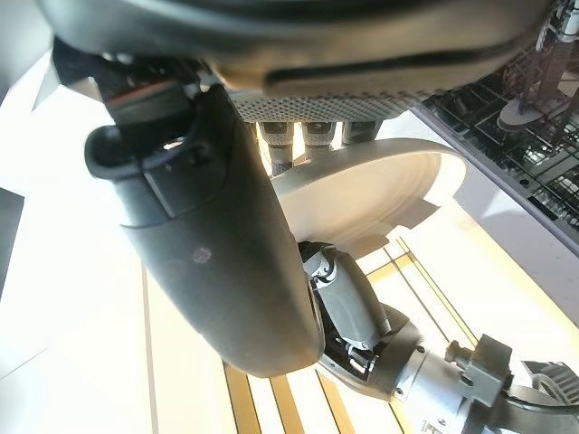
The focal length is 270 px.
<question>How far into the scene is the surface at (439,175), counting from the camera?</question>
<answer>roughly 21.9 centimeters</answer>
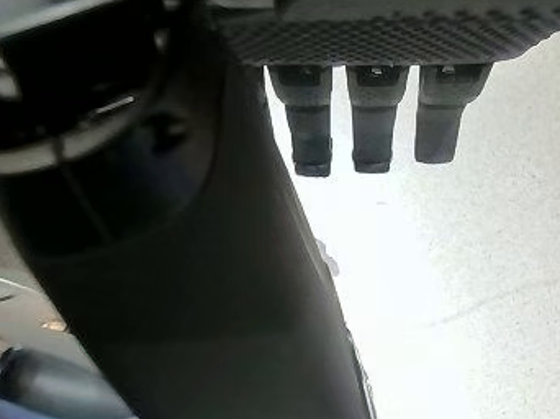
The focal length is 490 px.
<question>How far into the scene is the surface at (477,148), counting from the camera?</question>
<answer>roughly 63.6 centimeters</answer>
